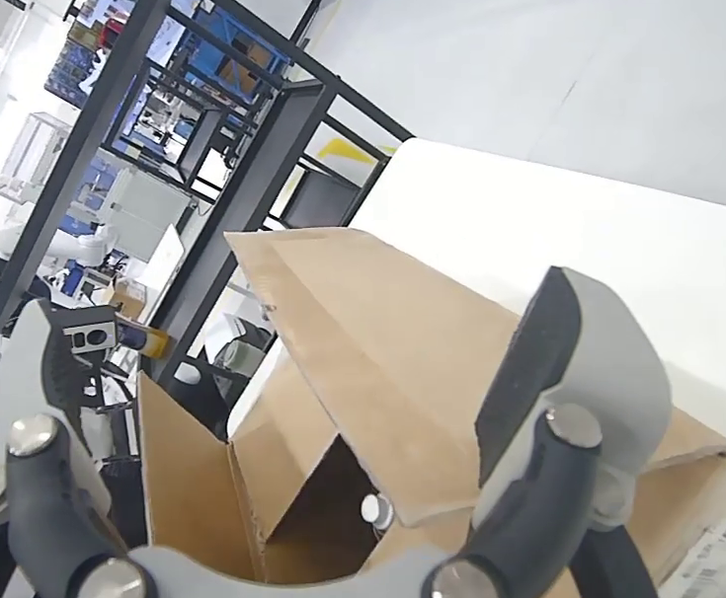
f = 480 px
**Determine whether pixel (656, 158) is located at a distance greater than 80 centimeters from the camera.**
yes

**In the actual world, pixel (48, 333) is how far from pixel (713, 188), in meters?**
around 1.200 meters

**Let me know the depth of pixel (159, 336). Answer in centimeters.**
around 98.1 centimeters

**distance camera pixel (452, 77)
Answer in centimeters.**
around 193.3 centimeters

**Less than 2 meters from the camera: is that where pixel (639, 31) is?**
yes

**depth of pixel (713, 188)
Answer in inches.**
around 39.0 inches

